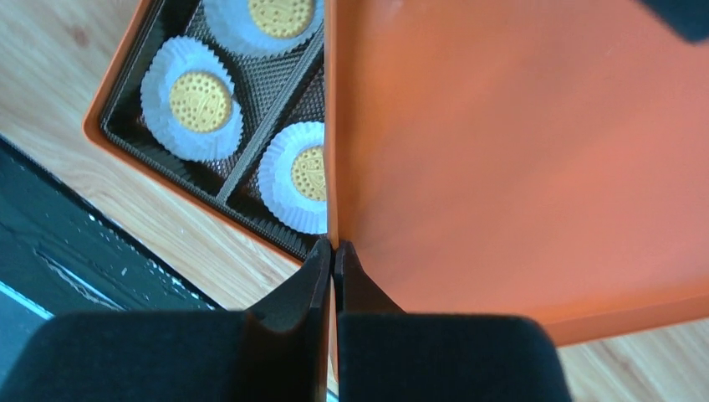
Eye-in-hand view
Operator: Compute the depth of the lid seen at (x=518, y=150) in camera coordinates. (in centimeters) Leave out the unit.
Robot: 17.1
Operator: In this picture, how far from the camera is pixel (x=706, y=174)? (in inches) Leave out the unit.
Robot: 8.1
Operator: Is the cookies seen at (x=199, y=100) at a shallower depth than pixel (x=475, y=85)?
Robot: no
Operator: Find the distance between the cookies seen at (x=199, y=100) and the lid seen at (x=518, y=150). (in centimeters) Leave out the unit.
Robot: 23.7
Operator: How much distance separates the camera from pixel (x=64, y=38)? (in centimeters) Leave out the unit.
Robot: 28.4
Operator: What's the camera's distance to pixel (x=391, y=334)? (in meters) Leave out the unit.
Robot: 0.032
